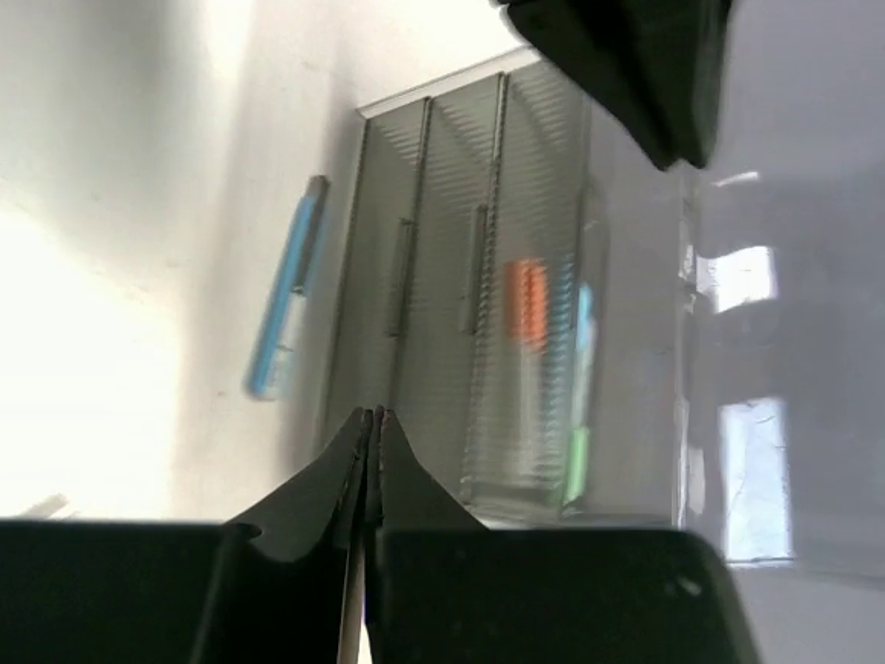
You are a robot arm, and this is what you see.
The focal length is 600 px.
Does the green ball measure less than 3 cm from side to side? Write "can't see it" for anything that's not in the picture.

can't see it

Can you tell whether the orange marker is broader than 3.2 cm? Write "can't see it" for anything that's not in the picture.

nope

